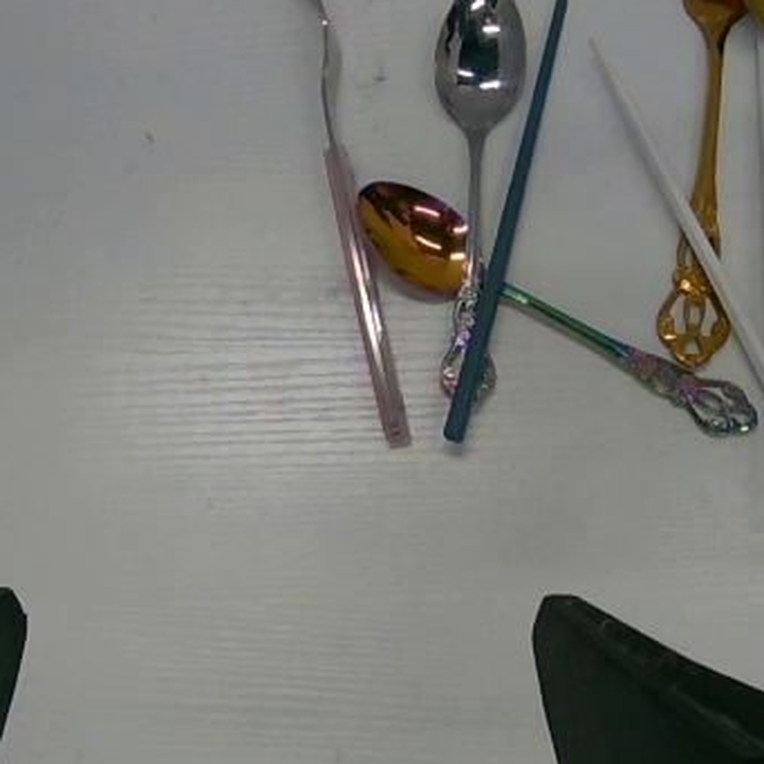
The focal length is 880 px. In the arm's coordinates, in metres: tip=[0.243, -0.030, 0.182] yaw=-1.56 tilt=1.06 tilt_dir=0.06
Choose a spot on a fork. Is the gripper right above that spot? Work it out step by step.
Fork: at (713, 3)
Where the gripper would land: (333, 643)
Gap right in the image ≈ 0.145 m
Gap up in the image ≈ 0.239 m
Image right, in the arm's axes = (cos(yaw), sin(yaw)) = (cos(-1.56), sin(-1.56)) = (0.011, -1.000)
Image up, in the arm's axes = (-sin(yaw), cos(yaw)) = (1.000, 0.011)
Move = gap right × image right + gap up × image up = 0.145 × (0.011, -1.000) + 0.239 × (1.000, 0.011) = (0.241, -0.142) m
Goal = tip + move = (0.243, -0.030) + (0.241, -0.142) = (0.484, -0.172) m
Distance to move = √(0.241² + (-0.142)²) = 0.280 m
Lined up (within 0.02 m)? 0.280 ≥ 0.02, so no
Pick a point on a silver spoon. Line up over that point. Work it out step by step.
Silver spoon: at (480, 61)
Where the gripper would land: (333, 643)
Gap right in the image ≈ 0.055 m
Gap up in the image ≈ 0.214 m
Image right, in the arm's axes = (cos(yaw), sin(yaw)) = (cos(-1.56), sin(-1.56)) = (0.011, -1.000)
Image up, in the arm's axes = (-sin(yaw), cos(yaw)) = (1.000, 0.011)
Move = gap right × image right + gap up × image up = 0.055 × (0.011, -1.000) + 0.214 × (1.000, 0.011) = (0.215, -0.053) m
Goal = tip + move = (0.243, -0.030) + (0.215, -0.053) = (0.458, -0.083) m
Distance to move = √(0.215² + (-0.053)²) = 0.221 m
Already lined up (within 0.02 m)? 0.221 ≥ 0.02, so no
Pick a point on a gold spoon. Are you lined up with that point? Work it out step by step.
Gold spoon: at (415, 229)
Where the gripper would land: (333, 643)
Gap right in the image ≈ 0.031 m
Gap up in the image ≈ 0.148 m
Image right, in the arm's axes = (cos(yaw), sin(yaw)) = (cos(-1.56), sin(-1.56)) = (0.011, -1.000)
Image up, in the arm's axes = (-sin(yaw), cos(yaw)) = (1.000, 0.011)
Move = gap right × image right + gap up × image up = 0.031 × (0.011, -1.000) + 0.148 × (1.000, 0.011) = (0.148, -0.029) m
Goal = tip + move = (0.243, -0.030) + (0.148, -0.029) = (0.391, -0.059) m
Distance to move = √(0.148² + (-0.029)²) = 0.151 m
Lined up (within 0.02 m)? 0.151 ≥ 0.02, so no
